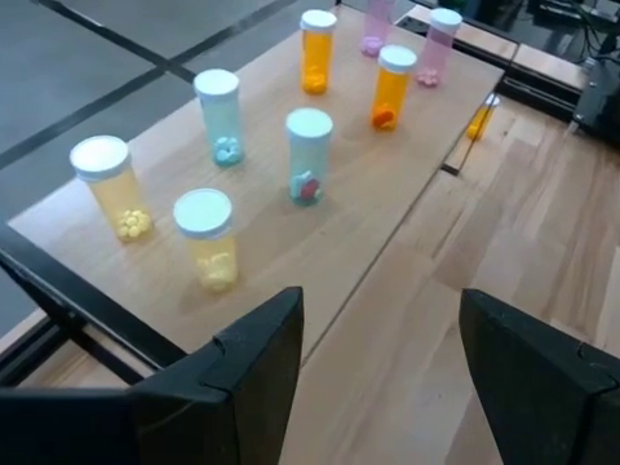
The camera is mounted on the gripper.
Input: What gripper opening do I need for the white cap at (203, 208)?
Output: 26 millimetres
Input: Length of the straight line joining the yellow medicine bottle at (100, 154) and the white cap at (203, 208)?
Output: 64 millimetres
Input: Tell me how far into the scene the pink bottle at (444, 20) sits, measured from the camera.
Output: 345 millimetres
